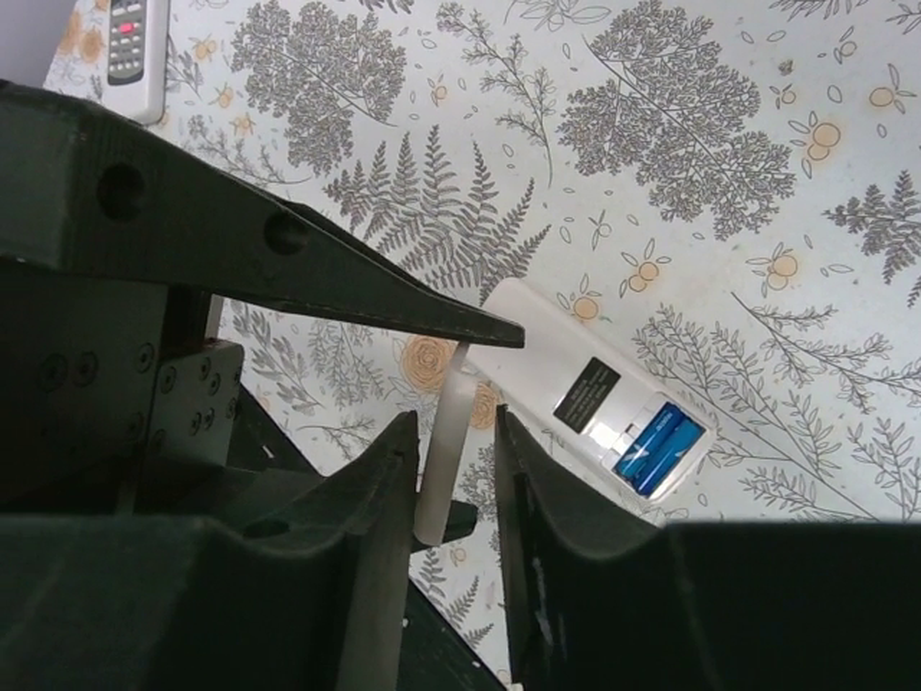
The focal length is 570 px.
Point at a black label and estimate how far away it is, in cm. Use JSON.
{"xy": [596, 382], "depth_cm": 28.0}
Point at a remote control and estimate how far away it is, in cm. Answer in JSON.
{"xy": [138, 22], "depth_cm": 42.6}
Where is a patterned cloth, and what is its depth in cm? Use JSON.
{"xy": [695, 169], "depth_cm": 27.5}
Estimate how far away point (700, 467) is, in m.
0.278
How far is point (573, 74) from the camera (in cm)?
30.0
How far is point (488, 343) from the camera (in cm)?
15.4
